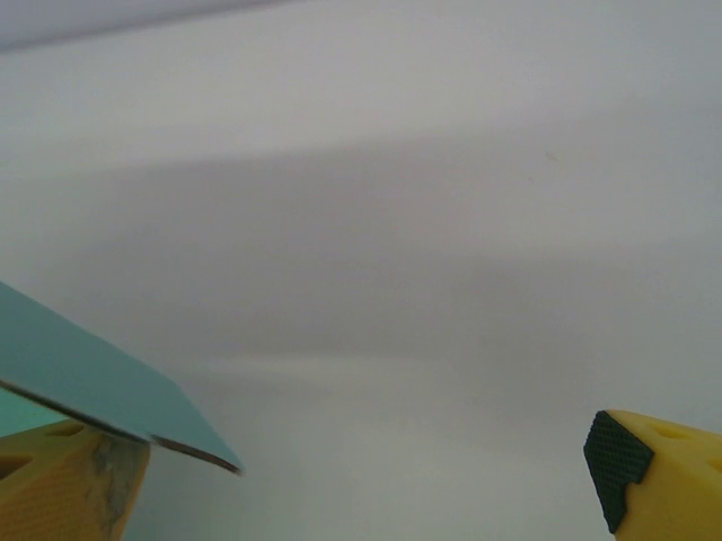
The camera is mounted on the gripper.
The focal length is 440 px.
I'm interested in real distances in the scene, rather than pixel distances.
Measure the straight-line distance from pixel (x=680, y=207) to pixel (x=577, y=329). 9.5 centimeters
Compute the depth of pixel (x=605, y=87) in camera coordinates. 29.5 centimeters
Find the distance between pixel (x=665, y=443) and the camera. 7.4 centimeters
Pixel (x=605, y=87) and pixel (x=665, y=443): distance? 29.1 centimeters
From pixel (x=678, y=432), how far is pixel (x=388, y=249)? 20.0 centimeters
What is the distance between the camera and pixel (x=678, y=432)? 8.0 centimeters
